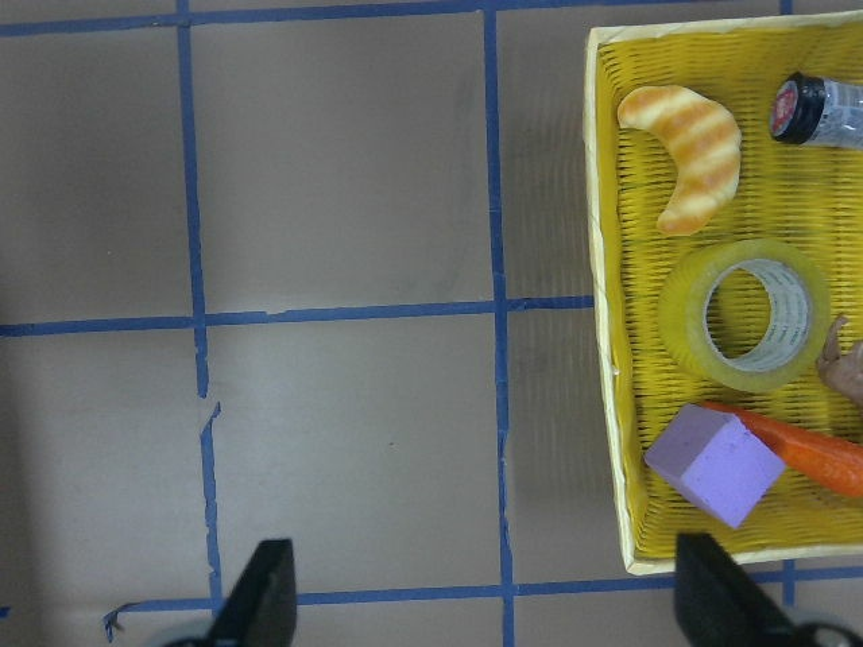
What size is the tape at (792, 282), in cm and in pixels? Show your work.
Physical size ≈ 10.8 cm
Opposite edges: (740, 242), (748, 390)
Apparent size = √((748 - 740)² + (390 - 242)²) = 148 px
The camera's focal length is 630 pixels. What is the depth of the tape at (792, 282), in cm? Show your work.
Depth = focal length × physical size / apparent size = 630 × 10.8 / 148 = 46.0 cm
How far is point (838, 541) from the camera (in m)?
0.46
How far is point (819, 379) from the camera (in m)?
0.51
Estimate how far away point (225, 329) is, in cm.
50.9
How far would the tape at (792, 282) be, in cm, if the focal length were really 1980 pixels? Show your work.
Depth = focal length × physical size / apparent size = 1980 × 10.8 / 148 = 144.5 cm
